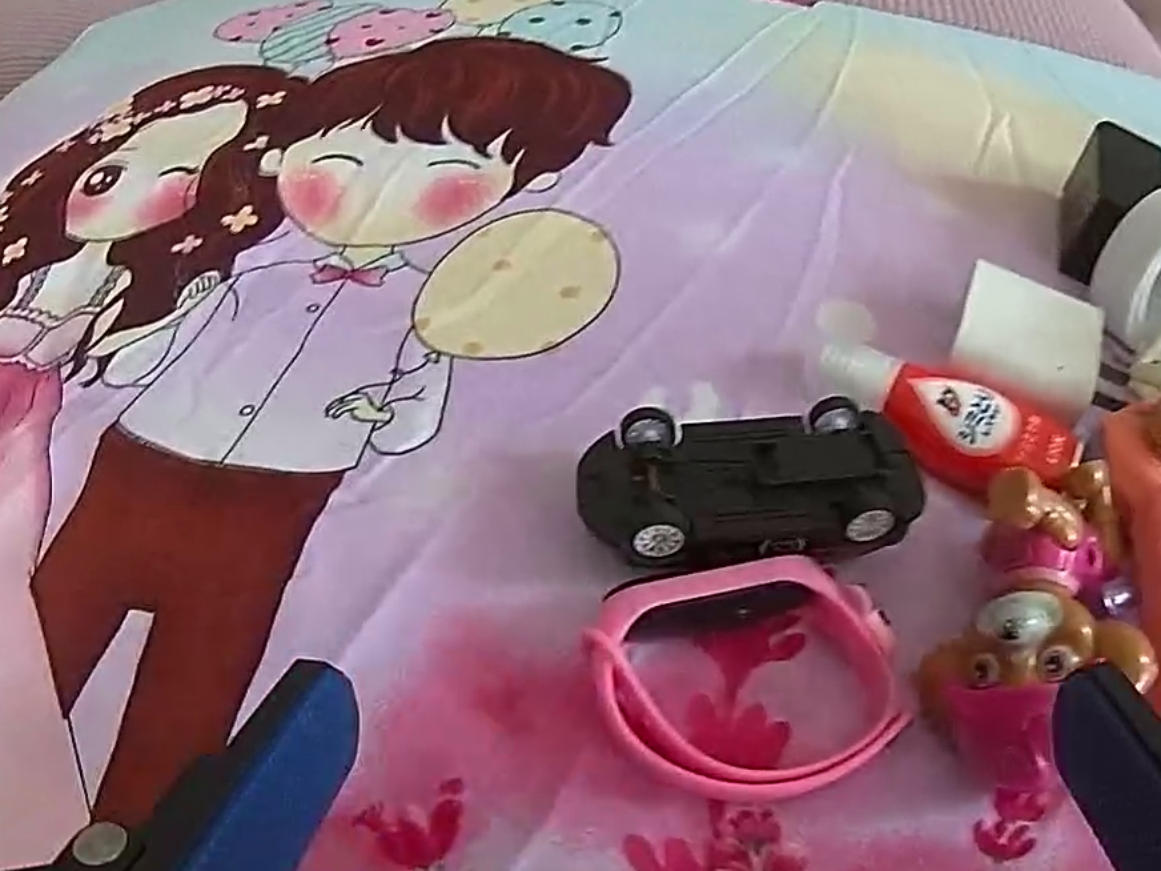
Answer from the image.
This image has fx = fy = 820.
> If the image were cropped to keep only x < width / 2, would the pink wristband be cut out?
Yes
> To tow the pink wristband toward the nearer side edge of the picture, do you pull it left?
No
